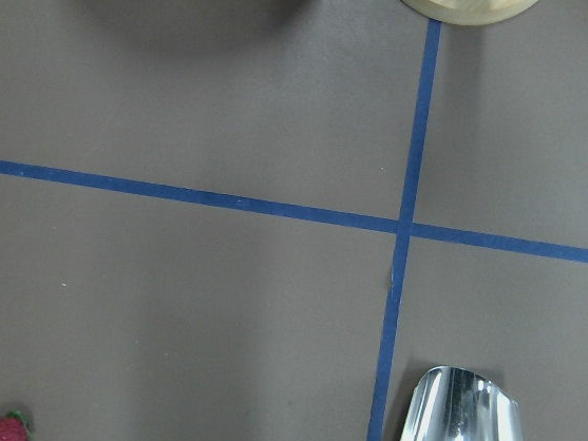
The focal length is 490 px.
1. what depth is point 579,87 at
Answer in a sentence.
Point 579,87 is at a depth of 14.5 in.
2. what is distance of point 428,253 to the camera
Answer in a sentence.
Point 428,253 appears at a camera distance of 14.1 in.
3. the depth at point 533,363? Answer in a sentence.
Seen from the camera, point 533,363 lies at a depth of 14.0 in.
